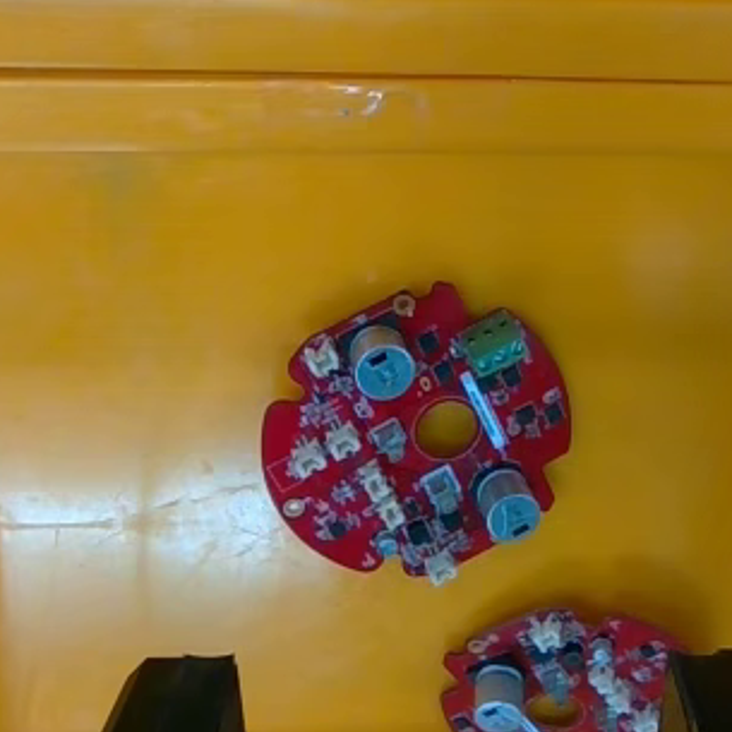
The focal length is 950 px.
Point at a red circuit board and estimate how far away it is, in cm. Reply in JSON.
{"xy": [327, 466], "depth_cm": 27.1}
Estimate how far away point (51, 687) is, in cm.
31.4
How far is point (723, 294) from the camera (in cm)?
27.9
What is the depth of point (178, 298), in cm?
26.4
